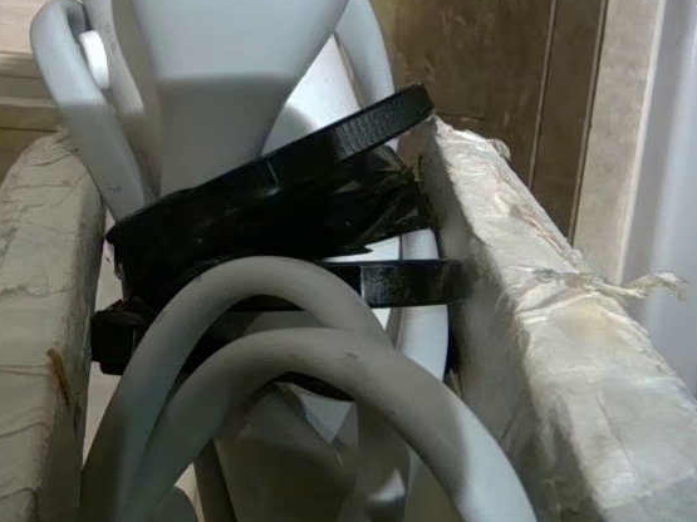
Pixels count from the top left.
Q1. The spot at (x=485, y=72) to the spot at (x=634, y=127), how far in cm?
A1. 15.8 cm

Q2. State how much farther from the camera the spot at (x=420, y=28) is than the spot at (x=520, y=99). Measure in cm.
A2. 15.7 cm

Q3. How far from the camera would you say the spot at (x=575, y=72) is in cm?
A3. 62.6 cm

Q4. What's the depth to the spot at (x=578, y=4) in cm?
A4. 62.1 cm

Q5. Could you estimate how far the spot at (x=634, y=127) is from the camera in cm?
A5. 62.2 cm

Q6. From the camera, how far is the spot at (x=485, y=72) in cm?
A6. 73.6 cm

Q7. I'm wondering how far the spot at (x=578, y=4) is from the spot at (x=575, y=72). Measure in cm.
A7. 5.0 cm

